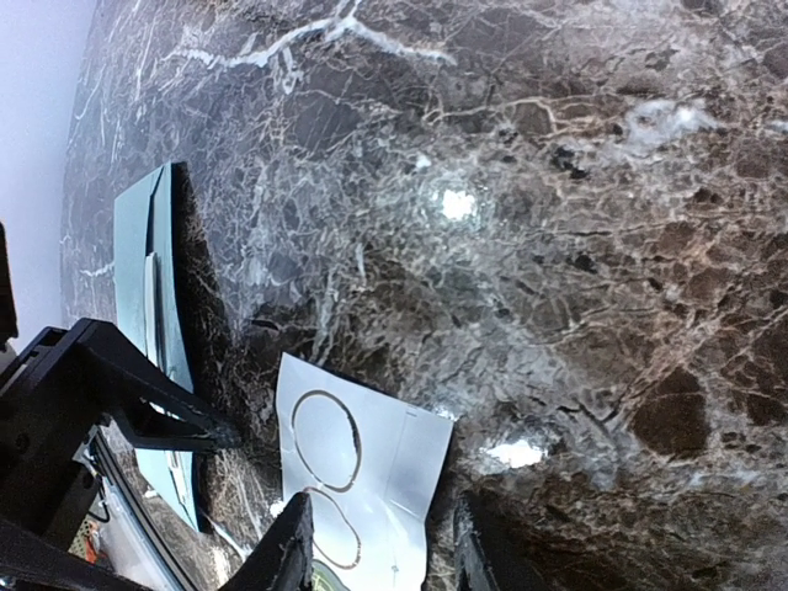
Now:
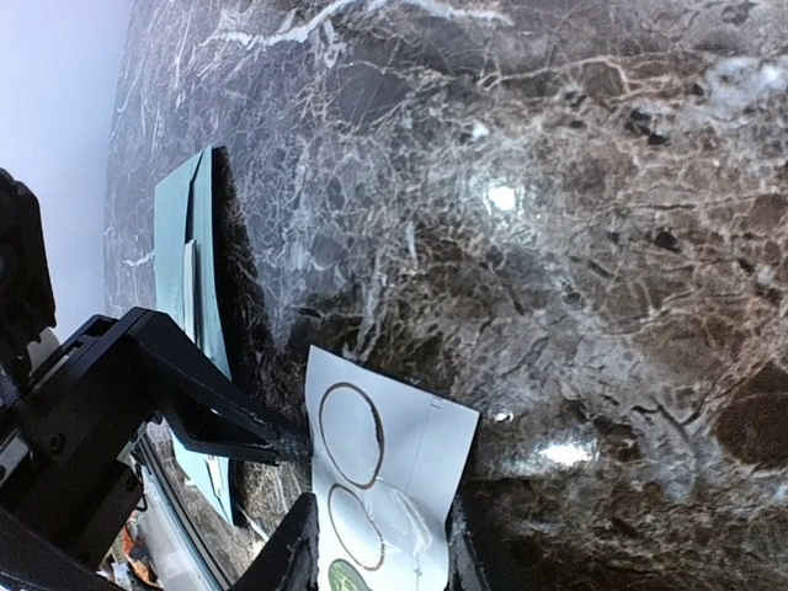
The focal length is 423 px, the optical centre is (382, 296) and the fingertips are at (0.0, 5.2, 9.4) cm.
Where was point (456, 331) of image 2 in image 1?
[401, 342]
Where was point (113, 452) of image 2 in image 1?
[70, 452]
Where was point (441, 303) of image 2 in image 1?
[387, 317]
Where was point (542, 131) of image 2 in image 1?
[477, 164]
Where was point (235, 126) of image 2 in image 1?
[196, 143]
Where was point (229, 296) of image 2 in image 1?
[190, 308]
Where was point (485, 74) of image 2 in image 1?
[429, 110]
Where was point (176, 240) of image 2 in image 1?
[136, 252]
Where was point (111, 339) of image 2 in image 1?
[63, 348]
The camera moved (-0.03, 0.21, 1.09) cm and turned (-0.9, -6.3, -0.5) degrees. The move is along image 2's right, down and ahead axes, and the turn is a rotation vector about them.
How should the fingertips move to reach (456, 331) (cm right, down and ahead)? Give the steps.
In image 1: (401, 342)
Lens distortion: small
Without the rotation = (401, 342) rotated by (0.9, 6.3, 0.5) degrees = (448, 336)
Disparity in x = 448 - 456 = -8 px, too small to triangulate
Estimated depth ≈ 9.4 cm
Right of the camera = (x - centre x) · depth / focal length = (456 - 382) · 9.4 / 423 = 1.6 cm
Down from the camera = (y - centre y) · depth / focal length = (331 - 296) · 9.4 / 423 = 0.8 cm
From the fingertips = (right, down, depth) - fingertips = (1.6, 0.8, 9.4) - (0.0, 5.2, 9.4) = (1.6, -4.4, 0.0) cm
Is that point where the fingertips would close? no
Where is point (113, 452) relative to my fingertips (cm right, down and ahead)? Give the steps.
In image 1: (70, 452)
Lens distortion: too large to triangulate
Estimated depth ≈ 14.2 cm
Right of the camera ≈ -11.1 cm
Down from the camera ≈ 6.4 cm
From the fingertips = (right, down, depth) - fingertips = (-11.1, 6.4, 14.2) - (0.0, 5.2, 9.4) = (-11.1, 1.2, 4.8) cm
Is that point where the fingertips would close? no
